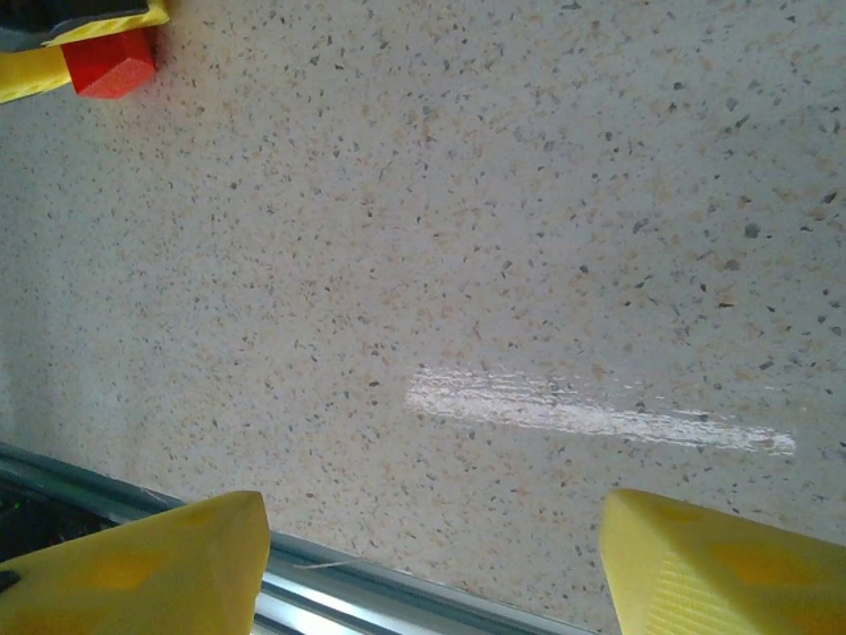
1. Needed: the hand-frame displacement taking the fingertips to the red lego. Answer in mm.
left 141 mm, up 74 mm, forward 184 mm
